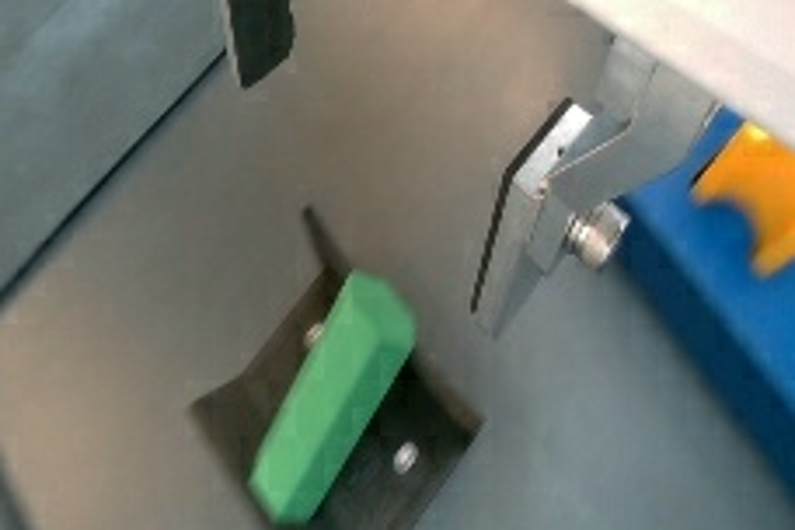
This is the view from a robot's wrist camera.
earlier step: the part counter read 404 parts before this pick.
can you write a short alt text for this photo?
a wrist camera view of a green block tilted in a dark recess, with metal gripper parts above it.
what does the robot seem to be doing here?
it looks like it's either picking the green block out of the recess or placing it in there.
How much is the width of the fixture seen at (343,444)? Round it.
0.04 m.
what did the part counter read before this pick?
404 parts
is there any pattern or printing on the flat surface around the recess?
no, it looks plain and smooth with no printing on it.
